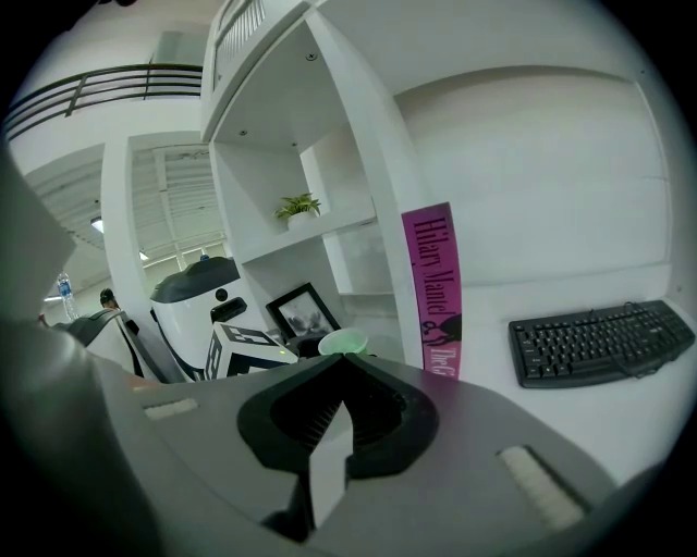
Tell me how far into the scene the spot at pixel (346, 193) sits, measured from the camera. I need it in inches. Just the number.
17.0
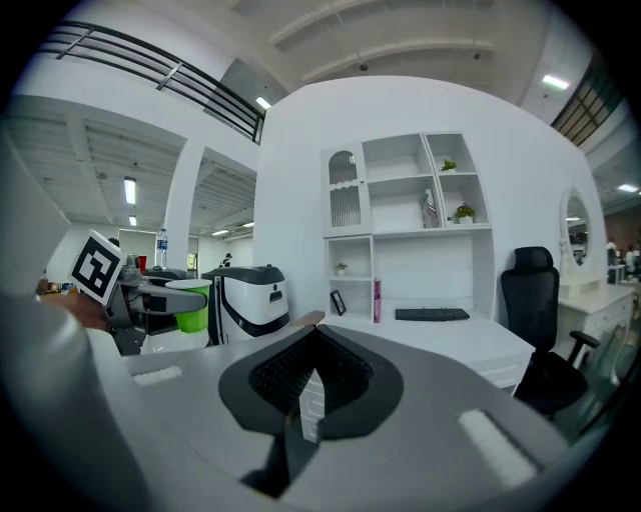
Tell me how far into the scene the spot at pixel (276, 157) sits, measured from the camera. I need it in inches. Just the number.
64.2
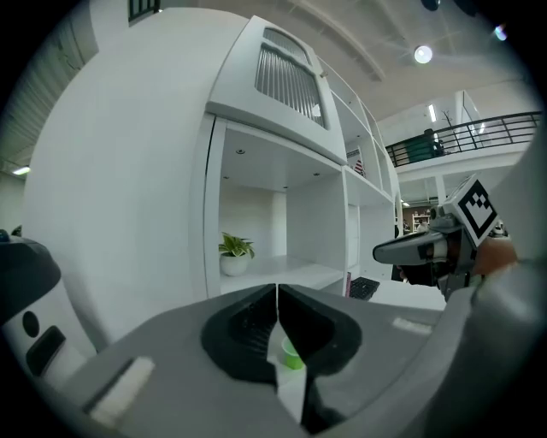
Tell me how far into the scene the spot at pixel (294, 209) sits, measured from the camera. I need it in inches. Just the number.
16.1
